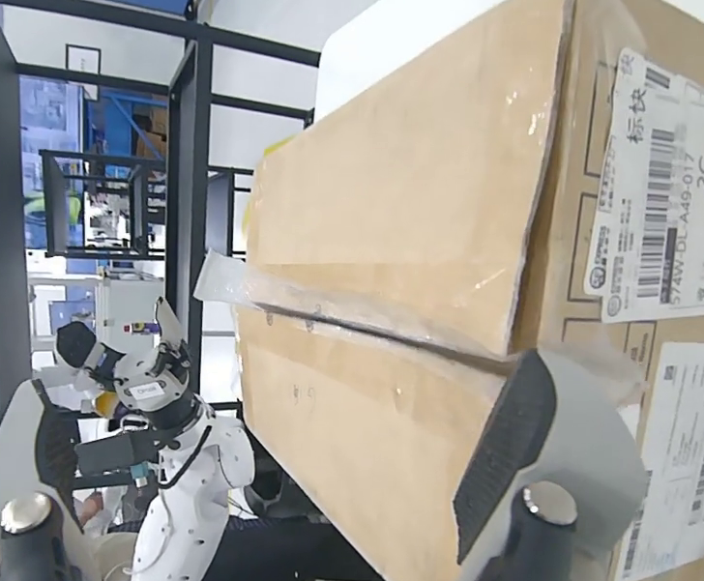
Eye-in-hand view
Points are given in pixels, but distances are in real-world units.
The direct distance between point <125, 381> and point <655, 170> works out to 474 millimetres.
From where the picture was taken, point <639, 159> is about 164 millimetres away.
The distance between the lens and point <125, 381> is 461 millimetres.
Seen from the camera, point <699, 327> lies at a depth of 190 millimetres.
Seen from the camera, of point <655, 170> and point <416, 78> the further one is point <416, 78>.
distance from point <63, 80> to point <639, 159> is roughly 1167 millimetres
Between point <63, 80> and point <505, 255>, the more distant from the lens is point <63, 80>.
